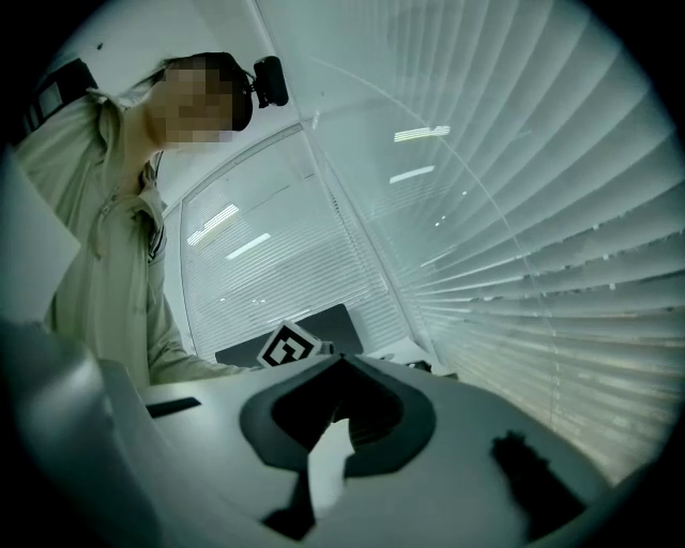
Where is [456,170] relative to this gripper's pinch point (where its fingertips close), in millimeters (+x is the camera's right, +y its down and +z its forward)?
(148, -181, 51)

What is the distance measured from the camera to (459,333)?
1.059ft

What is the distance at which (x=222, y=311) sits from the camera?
2.704ft

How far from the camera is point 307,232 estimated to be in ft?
2.75

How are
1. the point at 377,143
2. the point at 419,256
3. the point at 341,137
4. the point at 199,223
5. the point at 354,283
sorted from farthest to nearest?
the point at 199,223 > the point at 354,283 > the point at 341,137 > the point at 419,256 > the point at 377,143

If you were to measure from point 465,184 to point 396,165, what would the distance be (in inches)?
6.78

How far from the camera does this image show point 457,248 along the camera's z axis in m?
0.23

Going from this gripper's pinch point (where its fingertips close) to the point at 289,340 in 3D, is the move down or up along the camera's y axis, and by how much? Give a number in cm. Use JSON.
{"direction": "down", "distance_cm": 3.2}

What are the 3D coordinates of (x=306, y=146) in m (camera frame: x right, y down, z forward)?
(-0.265, -0.913, 0.976)

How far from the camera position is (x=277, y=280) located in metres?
0.81

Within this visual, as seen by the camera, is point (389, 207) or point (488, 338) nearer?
point (488, 338)

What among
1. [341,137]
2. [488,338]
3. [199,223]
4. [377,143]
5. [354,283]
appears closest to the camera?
[488,338]

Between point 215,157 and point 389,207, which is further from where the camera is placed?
point 215,157

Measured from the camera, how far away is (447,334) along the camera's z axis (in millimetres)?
387

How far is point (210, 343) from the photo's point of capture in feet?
2.62

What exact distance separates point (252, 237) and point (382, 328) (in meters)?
0.88

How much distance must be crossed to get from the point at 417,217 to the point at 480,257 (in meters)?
0.16

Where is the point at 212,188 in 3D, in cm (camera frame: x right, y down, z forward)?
(-108.8, -69.7, 103.6)

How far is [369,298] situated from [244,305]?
2.236 ft

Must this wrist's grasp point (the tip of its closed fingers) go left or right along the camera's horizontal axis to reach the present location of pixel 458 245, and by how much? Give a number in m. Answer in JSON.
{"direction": "right", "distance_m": 0.190}

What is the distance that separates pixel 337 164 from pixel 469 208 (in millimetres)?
768

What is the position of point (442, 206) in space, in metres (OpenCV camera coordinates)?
(0.156, -0.105, 0.220)

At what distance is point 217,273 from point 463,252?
1.18 meters

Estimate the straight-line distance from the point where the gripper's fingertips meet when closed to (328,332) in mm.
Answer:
620

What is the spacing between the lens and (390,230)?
0.51 metres

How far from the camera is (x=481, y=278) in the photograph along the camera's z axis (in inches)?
7.95

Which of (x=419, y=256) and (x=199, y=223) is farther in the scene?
(x=199, y=223)
